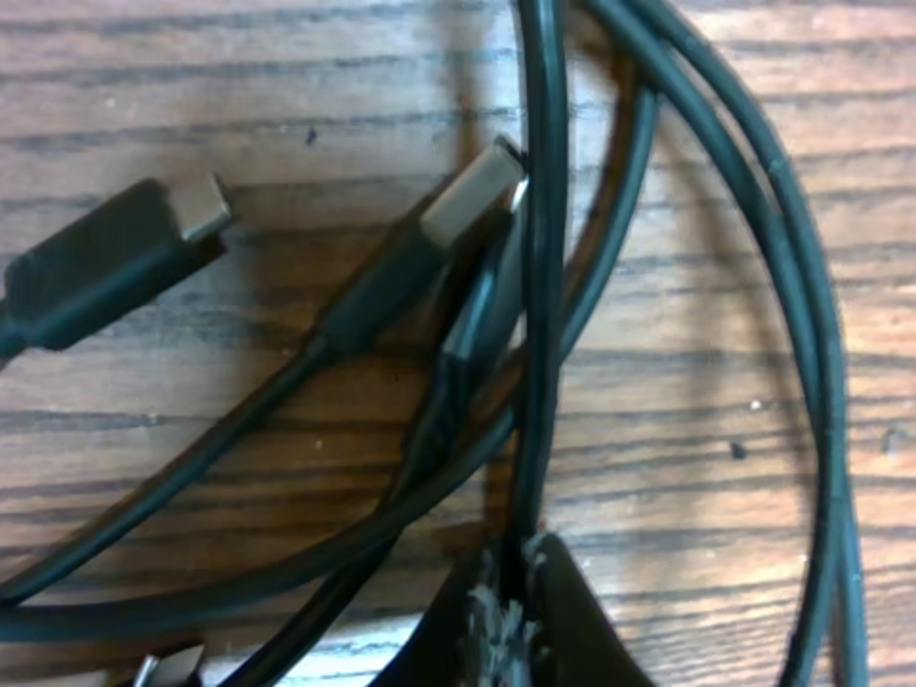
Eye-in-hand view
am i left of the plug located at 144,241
No
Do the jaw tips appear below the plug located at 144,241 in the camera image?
Yes
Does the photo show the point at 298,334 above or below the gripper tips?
Above
